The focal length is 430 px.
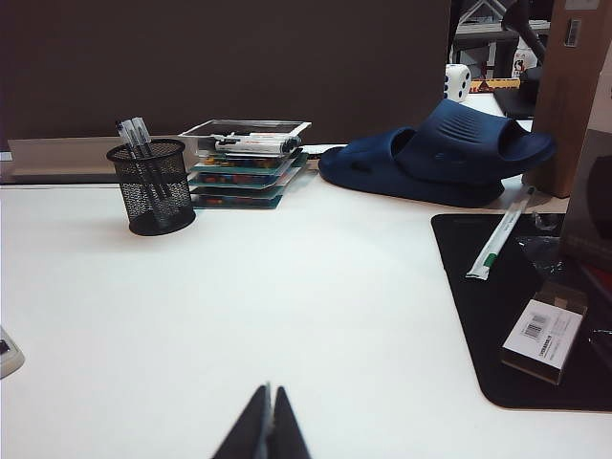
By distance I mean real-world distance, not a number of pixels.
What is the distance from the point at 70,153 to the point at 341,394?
71.9 centimetres

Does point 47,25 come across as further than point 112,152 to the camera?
Yes

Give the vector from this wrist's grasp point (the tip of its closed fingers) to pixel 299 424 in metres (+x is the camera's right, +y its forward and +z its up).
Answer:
(0.001, 0.183, -0.088)

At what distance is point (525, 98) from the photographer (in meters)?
1.01

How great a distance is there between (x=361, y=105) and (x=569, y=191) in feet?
1.12

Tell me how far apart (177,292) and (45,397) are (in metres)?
0.14

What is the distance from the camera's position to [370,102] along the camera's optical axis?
73.1 centimetres

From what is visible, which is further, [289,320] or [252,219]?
[252,219]

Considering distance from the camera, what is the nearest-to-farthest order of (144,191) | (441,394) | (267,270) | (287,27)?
(441,394) → (267,270) → (144,191) → (287,27)

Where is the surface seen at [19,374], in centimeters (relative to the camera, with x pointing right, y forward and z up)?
(-22.7, 33.8, -11.4)

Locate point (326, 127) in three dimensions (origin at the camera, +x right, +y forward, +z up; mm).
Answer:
(26, 760, 176)

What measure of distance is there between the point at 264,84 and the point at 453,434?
24.55 inches

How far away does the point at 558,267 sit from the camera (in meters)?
0.41

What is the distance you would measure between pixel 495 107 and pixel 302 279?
80.2cm

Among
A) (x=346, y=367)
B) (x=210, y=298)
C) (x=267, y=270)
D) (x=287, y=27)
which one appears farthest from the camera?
(x=287, y=27)

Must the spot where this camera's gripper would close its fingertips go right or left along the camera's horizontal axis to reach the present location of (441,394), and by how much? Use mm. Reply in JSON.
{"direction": "right", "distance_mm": 96}

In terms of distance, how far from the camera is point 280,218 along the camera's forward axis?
0.56 meters

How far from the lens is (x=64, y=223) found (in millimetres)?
590

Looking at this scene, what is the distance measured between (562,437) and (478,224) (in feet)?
0.92

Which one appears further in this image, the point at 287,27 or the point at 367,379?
the point at 287,27

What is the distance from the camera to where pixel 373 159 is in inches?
23.48

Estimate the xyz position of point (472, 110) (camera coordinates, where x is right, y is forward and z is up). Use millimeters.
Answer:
(207, 560, 151)

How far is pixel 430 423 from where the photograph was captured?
0.28 meters

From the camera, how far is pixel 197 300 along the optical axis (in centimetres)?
40.9

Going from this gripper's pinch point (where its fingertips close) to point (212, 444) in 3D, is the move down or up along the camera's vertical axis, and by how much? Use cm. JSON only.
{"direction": "down", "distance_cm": 9.7}

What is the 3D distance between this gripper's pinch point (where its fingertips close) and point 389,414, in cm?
21.3

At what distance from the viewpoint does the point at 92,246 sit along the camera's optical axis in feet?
1.72
